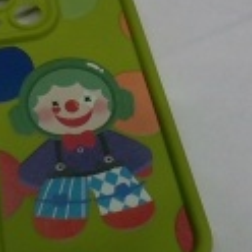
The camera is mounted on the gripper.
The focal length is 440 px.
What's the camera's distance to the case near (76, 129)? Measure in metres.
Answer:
roughly 0.170 m
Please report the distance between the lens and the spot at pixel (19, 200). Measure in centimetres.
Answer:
roughly 15.3 cm
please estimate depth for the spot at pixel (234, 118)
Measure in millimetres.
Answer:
roughly 193 mm
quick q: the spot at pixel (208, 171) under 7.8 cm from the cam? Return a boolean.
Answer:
false
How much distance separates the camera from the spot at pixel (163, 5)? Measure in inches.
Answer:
roughly 8.7 in
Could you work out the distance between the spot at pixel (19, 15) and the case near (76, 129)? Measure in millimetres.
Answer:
roughly 63 mm
